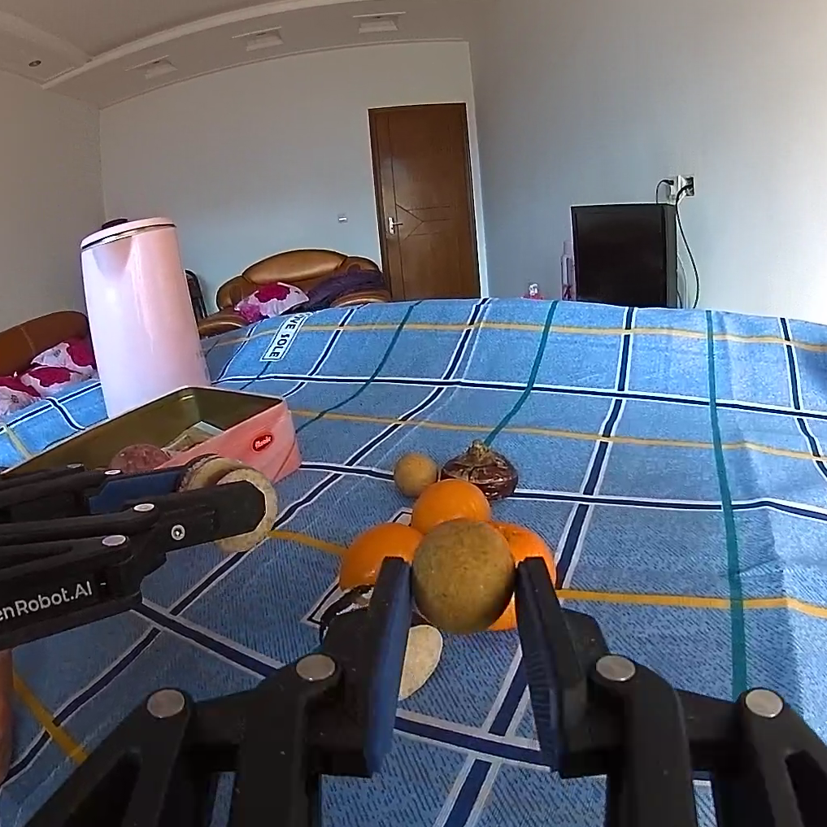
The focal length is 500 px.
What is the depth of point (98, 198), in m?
3.248
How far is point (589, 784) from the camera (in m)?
0.119
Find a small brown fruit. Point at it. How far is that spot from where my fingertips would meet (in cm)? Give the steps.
Where the fingertips would meet: at (462, 580), depth ≈ 12.9 cm
Small brown fruit: at (463, 567), depth ≈ 11.3 cm
Ahead = object depth - fingertip depth = 11.3 - 12.9 = -1.6 cm
Right of the fingertips ≈ 0.0 cm
Down from the fingertips ≈ -0.8 cm
Straight-line distance = sqrt(ahead^2 + right^2 + down^2) = sqrt((-1.6)^2 + 0.0^2 + (-0.8)^2) = 1.8 cm
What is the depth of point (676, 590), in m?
0.190
